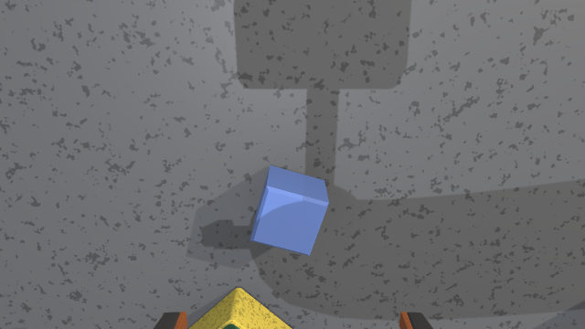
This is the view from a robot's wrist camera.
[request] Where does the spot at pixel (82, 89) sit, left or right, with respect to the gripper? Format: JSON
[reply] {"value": "left"}
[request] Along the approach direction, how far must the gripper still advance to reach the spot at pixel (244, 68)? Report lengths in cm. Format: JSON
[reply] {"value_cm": 8.3}
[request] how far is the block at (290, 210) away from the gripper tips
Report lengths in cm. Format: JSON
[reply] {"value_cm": 5.4}
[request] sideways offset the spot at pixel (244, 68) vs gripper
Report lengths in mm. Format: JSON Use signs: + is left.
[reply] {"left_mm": 24}
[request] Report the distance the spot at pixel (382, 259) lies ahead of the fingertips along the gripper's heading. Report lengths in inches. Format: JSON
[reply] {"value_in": 3.2}
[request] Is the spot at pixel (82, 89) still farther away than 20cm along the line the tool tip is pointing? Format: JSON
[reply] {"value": false}
